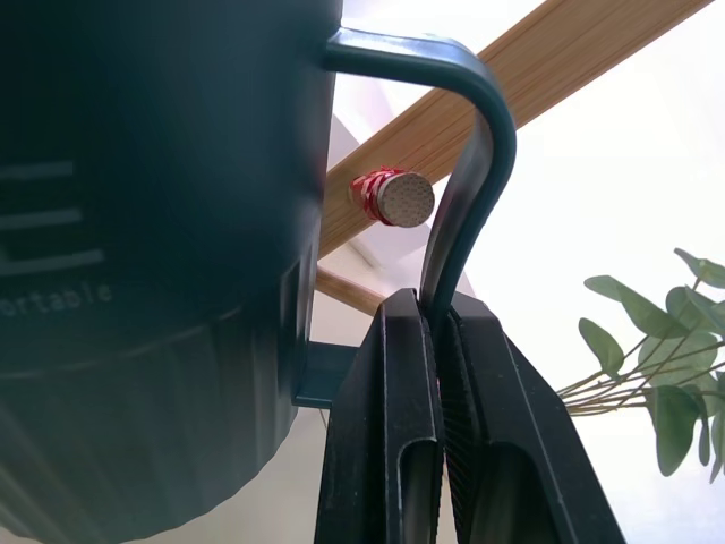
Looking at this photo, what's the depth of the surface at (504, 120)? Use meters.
0.061 m from the camera.

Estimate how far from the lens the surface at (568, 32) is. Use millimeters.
Looks like 122 mm.

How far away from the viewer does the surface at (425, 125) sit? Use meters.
0.154 m.

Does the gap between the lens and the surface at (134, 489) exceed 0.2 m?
No.

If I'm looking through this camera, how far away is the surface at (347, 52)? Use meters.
About 0.061 m from the camera.

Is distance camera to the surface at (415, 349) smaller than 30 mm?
No.

